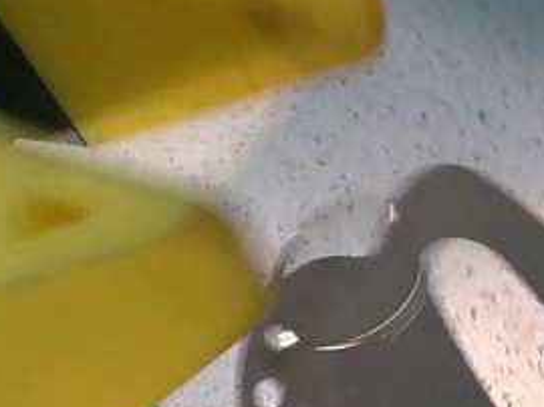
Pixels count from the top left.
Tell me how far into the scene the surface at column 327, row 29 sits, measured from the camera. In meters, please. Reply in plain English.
Relative to the camera, the surface at column 327, row 29 sits at a depth of 0.095 meters.
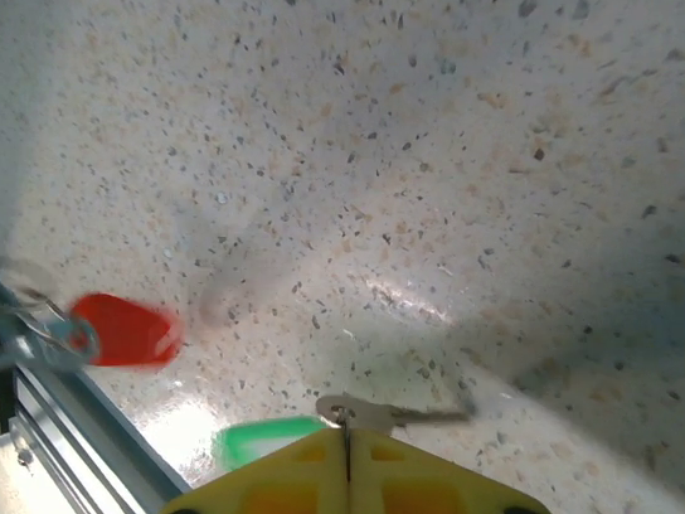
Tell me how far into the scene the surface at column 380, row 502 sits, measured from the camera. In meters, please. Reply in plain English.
Relative to the camera, the surface at column 380, row 502 sits at a depth of 0.064 meters.
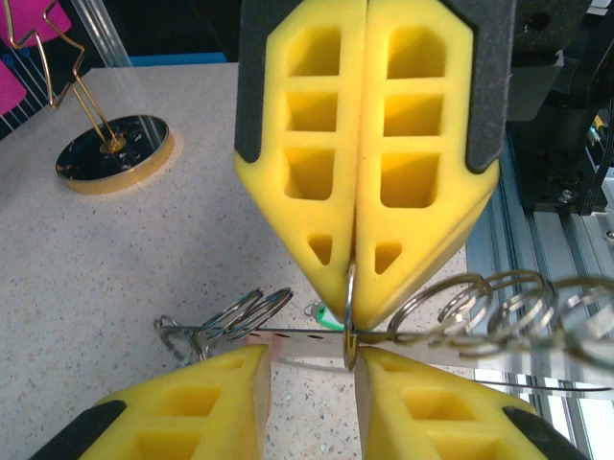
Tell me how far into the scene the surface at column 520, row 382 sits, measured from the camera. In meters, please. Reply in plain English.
Relative to the camera, the surface at column 520, row 382 sits at a depth of 0.260 meters.
